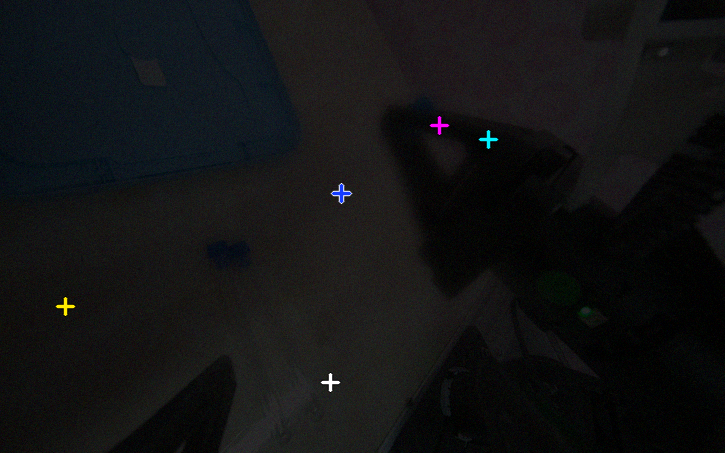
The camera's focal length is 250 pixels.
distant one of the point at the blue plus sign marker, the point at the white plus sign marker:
point at the blue plus sign marker
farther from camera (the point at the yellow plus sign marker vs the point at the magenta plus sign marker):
point at the yellow plus sign marker
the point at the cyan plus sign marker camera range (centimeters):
11.5
